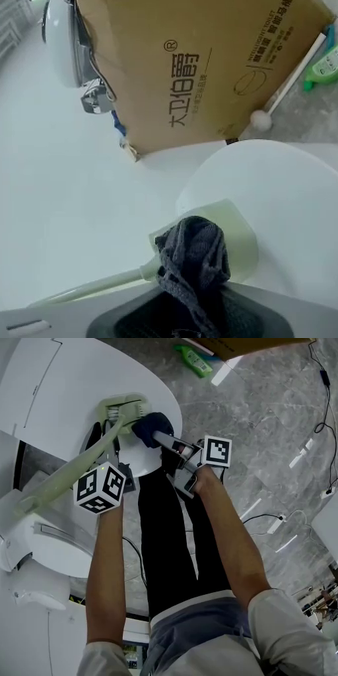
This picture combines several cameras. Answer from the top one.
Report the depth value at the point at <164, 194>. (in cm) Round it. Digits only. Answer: 81
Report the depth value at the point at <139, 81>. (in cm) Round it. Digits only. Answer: 45
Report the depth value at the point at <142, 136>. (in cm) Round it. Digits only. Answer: 73
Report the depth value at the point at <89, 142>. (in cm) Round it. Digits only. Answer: 92
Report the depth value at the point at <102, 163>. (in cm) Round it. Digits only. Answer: 87
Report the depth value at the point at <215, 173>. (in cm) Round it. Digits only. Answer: 20
